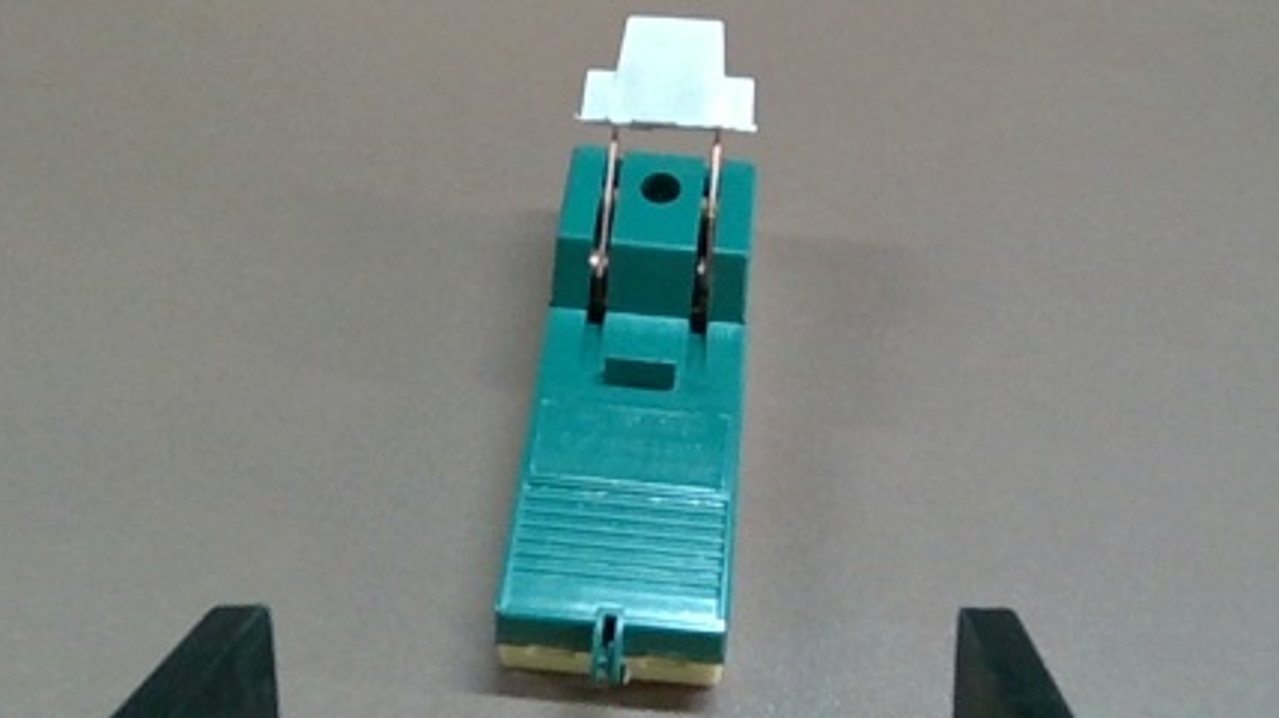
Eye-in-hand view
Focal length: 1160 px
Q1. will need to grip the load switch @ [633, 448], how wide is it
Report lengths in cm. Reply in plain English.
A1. Edge to edge, the load switch @ [633, 448] spans 4.1 cm.

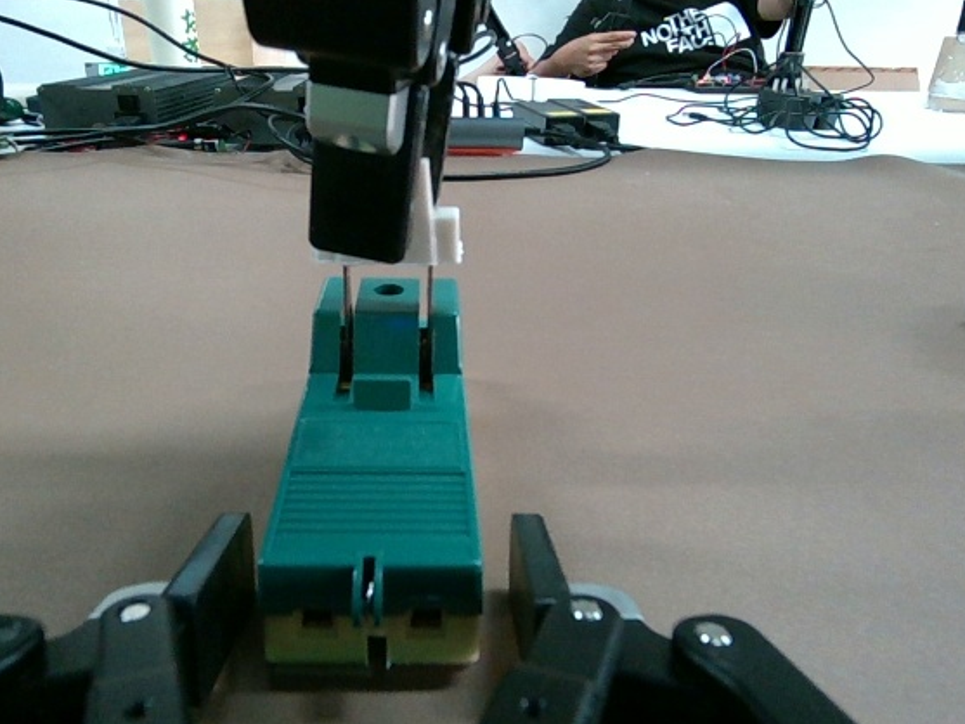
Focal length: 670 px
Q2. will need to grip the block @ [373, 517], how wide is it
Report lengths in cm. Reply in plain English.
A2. Edge to edge, the block @ [373, 517] spans 4.2 cm.

